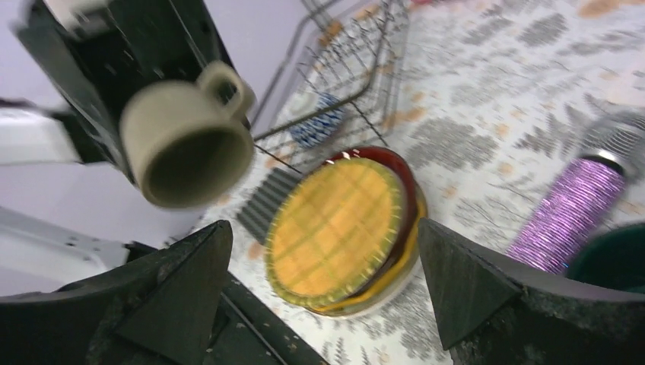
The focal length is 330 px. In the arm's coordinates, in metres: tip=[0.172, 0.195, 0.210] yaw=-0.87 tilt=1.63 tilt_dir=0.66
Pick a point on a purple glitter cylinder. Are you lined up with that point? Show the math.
Purple glitter cylinder: at (587, 186)
Spot straight below the gripper: (478, 349)
Offset right in the picture: about 0.125 m
Offset up in the picture: about 0.084 m
Picture right, in the arm's axes = (cos(yaw), sin(yaw)) = (cos(-0.87), sin(-0.87)) = (0.645, -0.764)
Picture up, in the arm's axes = (-sin(yaw), cos(yaw)) = (0.764, 0.645)
Move = offset right * picture right + offset up * picture up = 0.125 * (0.645, -0.764) + 0.084 * (0.764, 0.645) = (0.145, -0.041) m
Goal = tip + move = (0.172, 0.195) + (0.145, -0.041) = (0.317, 0.154) m
Length of the move = sqrt(0.145^2 + (-0.041)^2) = 0.151 m
Lined up (within 0.02 m)? 0.151 >= 0.02, so no
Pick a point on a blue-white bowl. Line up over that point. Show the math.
Blue-white bowl: at (309, 132)
Spot straight below the gripper: (478, 349)
Offset right in the picture: about -0.155 m
Offset up in the picture: about 0.368 m
Picture right, in the arm's axes = (cos(yaw), sin(yaw)) = (cos(-0.87), sin(-0.87)) = (0.645, -0.764)
Picture up, in the arm's axes = (-sin(yaw), cos(yaw)) = (0.764, 0.645)
Move = offset right * picture right + offset up * picture up = -0.155 * (0.645, -0.764) + 0.368 * (0.764, 0.645) = (0.181, 0.356) m
Goal = tip + move = (0.172, 0.195) + (0.181, 0.356) = (0.353, 0.551) m
Length of the move = sqrt(0.181^2 + 0.356^2) = 0.399 m
Already lined up (within 0.02 m)? 0.399 >= 0.02, so no
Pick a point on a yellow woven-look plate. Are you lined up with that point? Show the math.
Yellow woven-look plate: at (337, 220)
Spot straight below the gripper: (478, 349)
Offset right in the picture: about -0.096 m
Offset up in the picture: about 0.141 m
Picture right, in the arm's axes = (cos(yaw), sin(yaw)) = (cos(-0.87), sin(-0.87)) = (0.645, -0.764)
Picture up, in the arm's axes = (-sin(yaw), cos(yaw)) = (0.764, 0.645)
Move = offset right * picture right + offset up * picture up = -0.096 * (0.645, -0.764) + 0.141 * (0.764, 0.645) = (0.046, 0.164) m
Goal = tip + move = (0.172, 0.195) + (0.046, 0.164) = (0.218, 0.359) m
Length of the move = sqrt(0.046^2 + 0.164^2) = 0.170 m
Lined up (within 0.02 m)? 0.170 >= 0.02, so no
